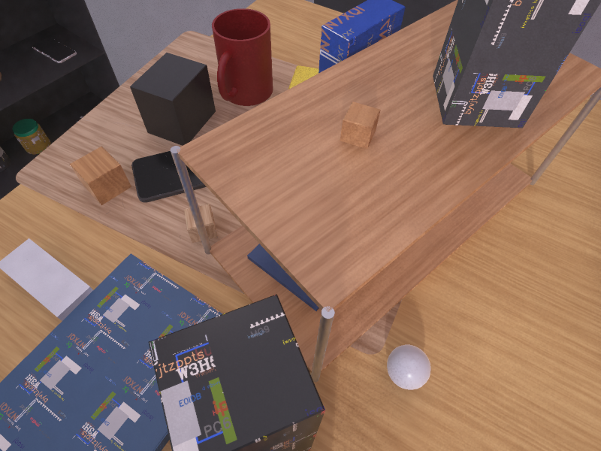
The mug at column 243, row 56 is at a depth of 54.5 centimeters.
The range from the camera to the cube at column 359, row 125 is 32.4 centimeters.
The distance from the camera to the box at column 174, row 98 is 50.1 centimeters.
Out of the block at column 207, row 222 and pixel column 501, row 103, the one further from the camera is the block at column 207, row 222.
Seen from the camera, of pixel column 273, row 276 and pixel column 195, row 183 the further one is pixel column 195, row 183.
